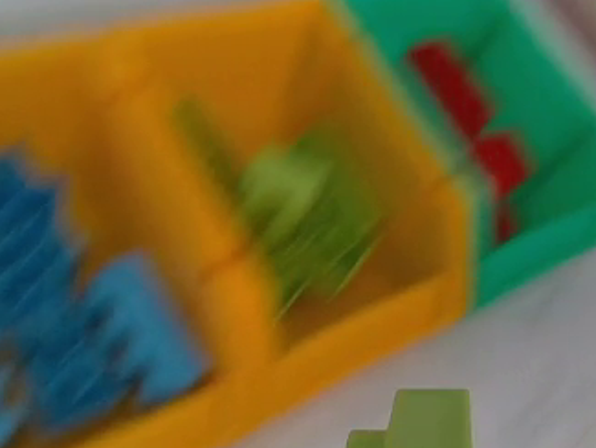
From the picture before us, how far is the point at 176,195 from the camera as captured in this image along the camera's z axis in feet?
0.97

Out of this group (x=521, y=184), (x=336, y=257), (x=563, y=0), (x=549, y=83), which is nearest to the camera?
(x=336, y=257)

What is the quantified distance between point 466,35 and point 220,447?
0.29 m

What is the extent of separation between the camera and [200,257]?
0.937 ft

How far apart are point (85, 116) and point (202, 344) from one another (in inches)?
4.71

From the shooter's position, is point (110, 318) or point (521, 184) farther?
point (521, 184)

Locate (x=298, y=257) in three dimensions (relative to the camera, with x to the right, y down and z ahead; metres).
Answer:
(0.001, 0.016, 0.346)

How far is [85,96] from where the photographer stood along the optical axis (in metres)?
0.34

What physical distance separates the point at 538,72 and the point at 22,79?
0.28 m

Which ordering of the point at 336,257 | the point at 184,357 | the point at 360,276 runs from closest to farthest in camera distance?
the point at 184,357
the point at 336,257
the point at 360,276

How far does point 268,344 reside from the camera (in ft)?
0.96

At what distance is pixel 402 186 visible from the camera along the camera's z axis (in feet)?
1.18

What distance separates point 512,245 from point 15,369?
0.24m

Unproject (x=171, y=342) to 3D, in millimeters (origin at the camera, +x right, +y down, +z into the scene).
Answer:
(-52, 50, 310)

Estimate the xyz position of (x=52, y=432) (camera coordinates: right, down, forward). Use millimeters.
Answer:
(-94, 81, 293)

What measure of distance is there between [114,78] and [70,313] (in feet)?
0.33

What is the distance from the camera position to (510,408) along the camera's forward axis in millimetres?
375

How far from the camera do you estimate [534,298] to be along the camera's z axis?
41.6 cm

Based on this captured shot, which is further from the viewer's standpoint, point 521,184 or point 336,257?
point 521,184

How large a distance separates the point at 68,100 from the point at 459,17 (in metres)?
0.24

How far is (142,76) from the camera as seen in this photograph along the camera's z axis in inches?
12.62

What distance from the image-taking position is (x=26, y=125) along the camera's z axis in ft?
1.11

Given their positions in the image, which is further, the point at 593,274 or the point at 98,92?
the point at 593,274
